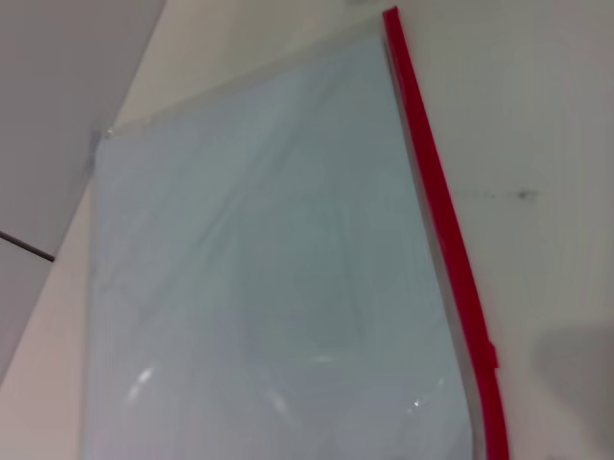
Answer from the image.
The depth of the zipper at 443,220 is 0.289 m.
Relative to the camera, pixel 20,35 sits at a depth of 0.361 m.
Of pixel 241,306 and pixel 243,51, the one farther from the camera is pixel 243,51.
Pixel 417,209 is at a depth of 0.297 m.
From pixel 52,378 to the zipper at 443,220 it is 0.249 m.
In this image, the depth of pixel 504,322 is roughly 0.258 m.
